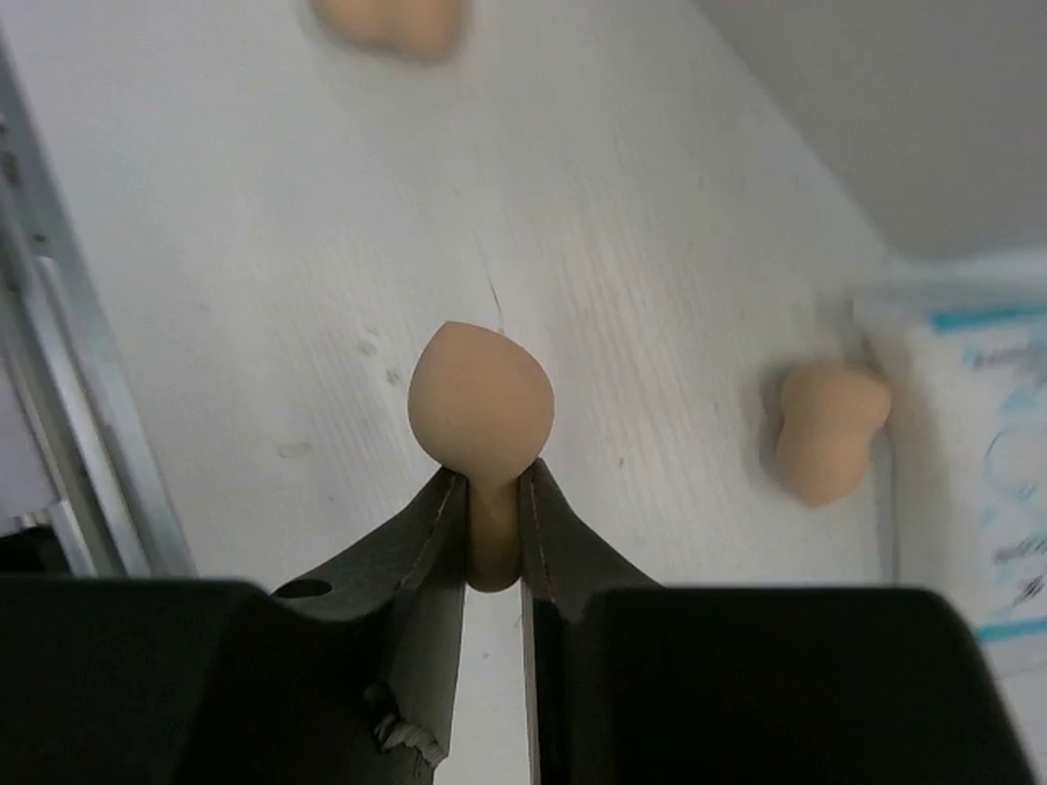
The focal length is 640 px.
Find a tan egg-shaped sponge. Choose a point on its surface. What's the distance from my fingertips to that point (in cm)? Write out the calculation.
Where the fingertips would meet: pixel (496, 473), depth: about 14.9 cm
Tan egg-shaped sponge: pixel (835, 404), depth: about 26.2 cm
Forward = object depth - fingertip depth = 26.2 - 14.9 = 11.3 cm
Right of the fingertips: about 13.4 cm
Down from the fingertips: about -1.6 cm
Straight-line distance = sqrt(forward^2 + right^2 + down^2) = sqrt(11.3^2 + 13.4^2 + (-1.6)^2) = 17.6 cm
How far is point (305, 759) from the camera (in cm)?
4.5
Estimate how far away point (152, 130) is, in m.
0.27
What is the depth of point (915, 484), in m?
0.25
